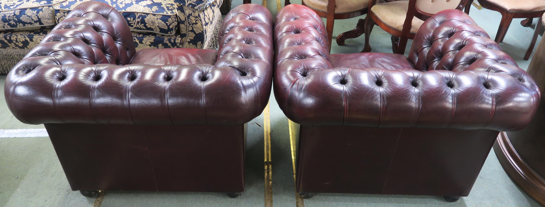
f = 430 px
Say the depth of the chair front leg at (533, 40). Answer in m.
3.1 m
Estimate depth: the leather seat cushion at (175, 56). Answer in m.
2.2 m
